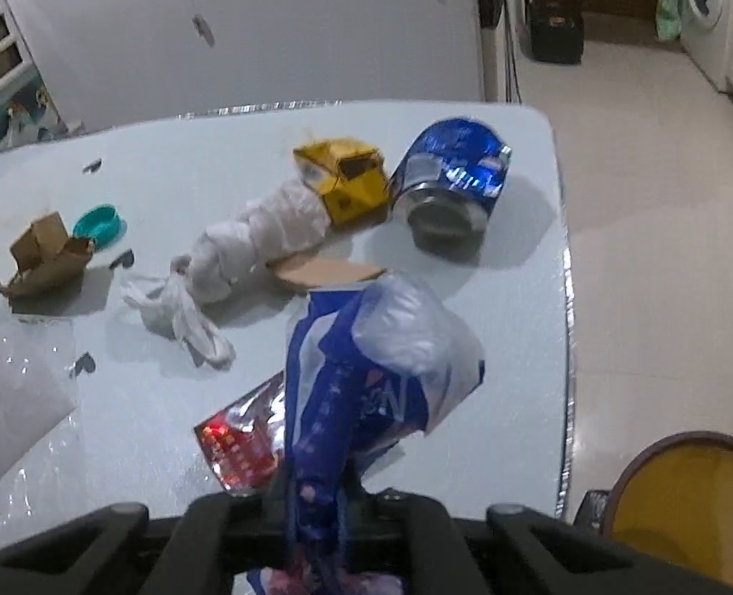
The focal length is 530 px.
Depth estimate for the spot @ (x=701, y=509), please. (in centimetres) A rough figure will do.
55 cm
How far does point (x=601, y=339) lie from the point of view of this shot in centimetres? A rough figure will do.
119 cm
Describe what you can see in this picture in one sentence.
A white tabletop is scattered with litter, including a crushed can, crumpled packaging, torn cardboard and plastic wrapping, with a dark gripper at the bottom and a tiled floor to the right.
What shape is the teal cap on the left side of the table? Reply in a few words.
Round, like a shallow ring
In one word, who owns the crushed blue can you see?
Unknown
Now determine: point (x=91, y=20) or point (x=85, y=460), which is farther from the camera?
Point (x=91, y=20)
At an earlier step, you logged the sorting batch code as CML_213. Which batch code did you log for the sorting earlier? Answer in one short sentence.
The batch code logged was CML_213.
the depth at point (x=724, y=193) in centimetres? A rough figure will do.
148 cm
